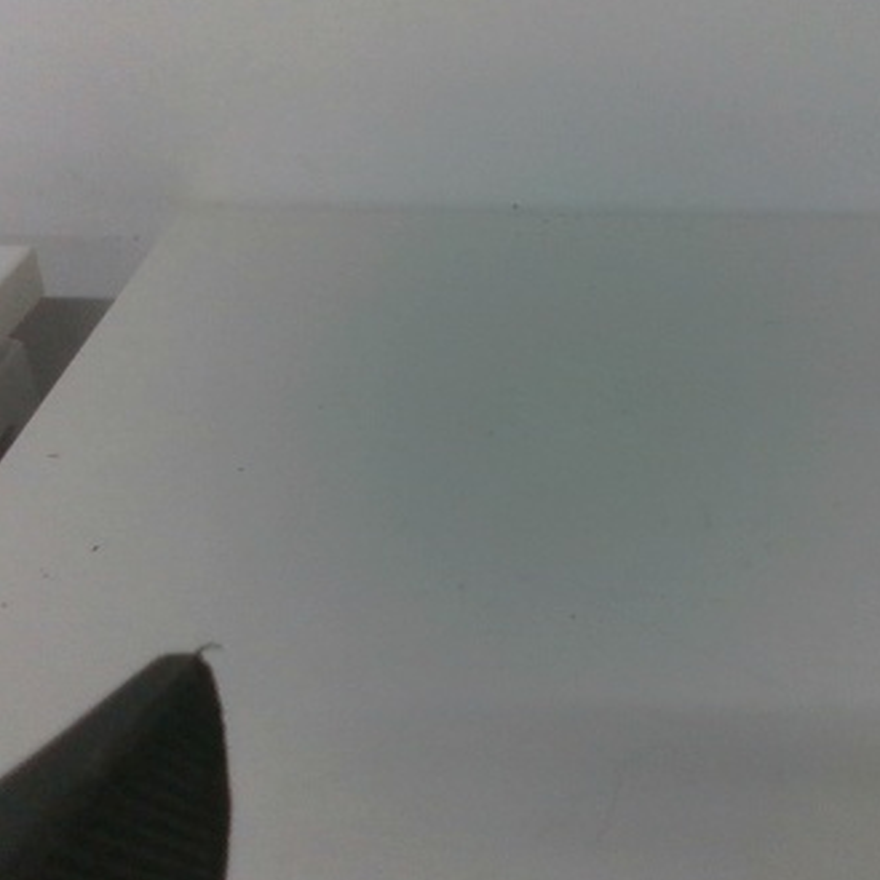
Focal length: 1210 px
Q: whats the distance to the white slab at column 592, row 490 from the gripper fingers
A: 29.5 centimetres.
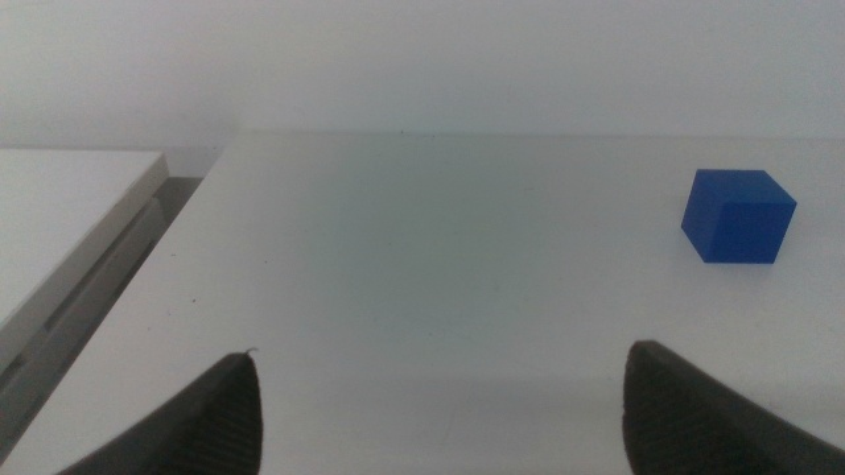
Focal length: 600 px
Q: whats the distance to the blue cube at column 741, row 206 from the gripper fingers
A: 35.3 centimetres.
